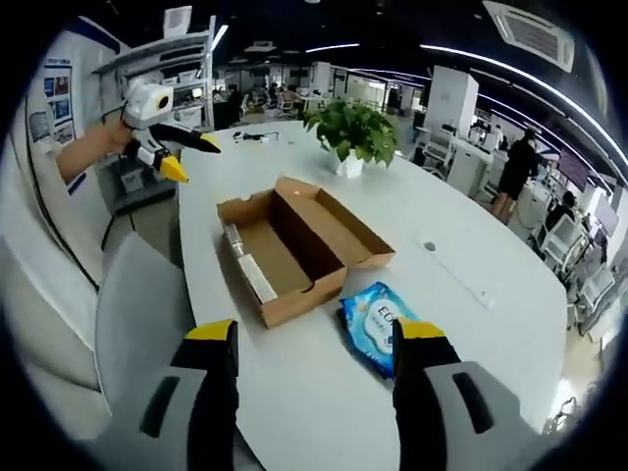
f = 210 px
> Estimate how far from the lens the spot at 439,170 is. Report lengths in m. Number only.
2.84
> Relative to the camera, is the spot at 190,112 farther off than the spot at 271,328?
yes
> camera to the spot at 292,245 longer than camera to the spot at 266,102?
no
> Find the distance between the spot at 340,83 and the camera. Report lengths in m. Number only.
5.56
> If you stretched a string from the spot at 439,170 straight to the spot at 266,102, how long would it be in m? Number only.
5.00
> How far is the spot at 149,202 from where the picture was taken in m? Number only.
1.90
